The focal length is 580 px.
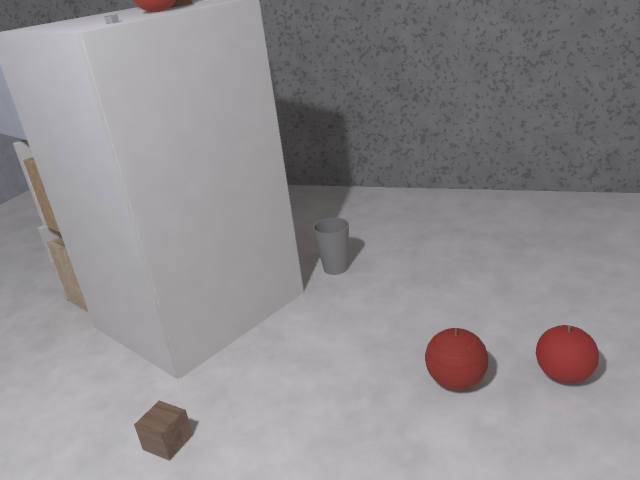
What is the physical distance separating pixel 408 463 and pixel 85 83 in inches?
23.20

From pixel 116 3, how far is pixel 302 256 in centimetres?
84.2

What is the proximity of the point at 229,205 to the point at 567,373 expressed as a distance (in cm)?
52.2

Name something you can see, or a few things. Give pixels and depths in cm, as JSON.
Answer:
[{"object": "block", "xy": [163, 430], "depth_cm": 71.5}]

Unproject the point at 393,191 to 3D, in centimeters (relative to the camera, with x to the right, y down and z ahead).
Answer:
(18.0, -11.9, 141.8)

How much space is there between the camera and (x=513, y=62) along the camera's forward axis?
1215mm

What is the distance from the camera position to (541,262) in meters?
1.048

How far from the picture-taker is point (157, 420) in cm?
73.2

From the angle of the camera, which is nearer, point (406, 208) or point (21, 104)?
point (21, 104)

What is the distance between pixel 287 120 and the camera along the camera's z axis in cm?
145.3

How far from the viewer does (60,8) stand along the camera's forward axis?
152.2 centimetres

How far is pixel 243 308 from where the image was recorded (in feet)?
3.092

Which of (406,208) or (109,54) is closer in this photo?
(109,54)

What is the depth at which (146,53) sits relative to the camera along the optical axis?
71.4 cm

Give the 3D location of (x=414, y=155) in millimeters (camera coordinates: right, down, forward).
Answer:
(226, -202, 1384)

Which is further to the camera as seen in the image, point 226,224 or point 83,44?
point 226,224

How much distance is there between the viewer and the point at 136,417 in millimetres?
809

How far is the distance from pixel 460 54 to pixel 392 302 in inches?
23.35
